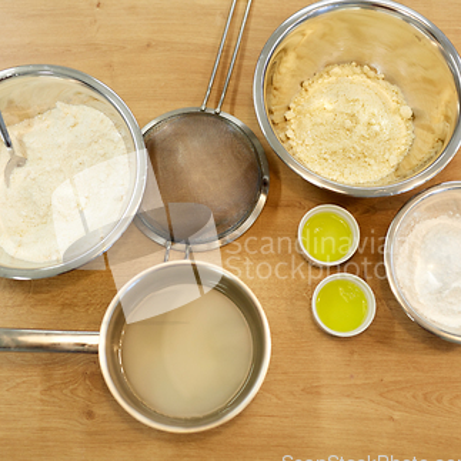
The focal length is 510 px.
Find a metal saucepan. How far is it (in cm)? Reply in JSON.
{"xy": [116, 331], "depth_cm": 52.2}
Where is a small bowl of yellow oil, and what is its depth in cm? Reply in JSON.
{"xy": [343, 304], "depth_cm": 58.5}
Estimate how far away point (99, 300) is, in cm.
59.4
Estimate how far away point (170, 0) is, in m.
0.657
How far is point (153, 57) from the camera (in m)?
0.644
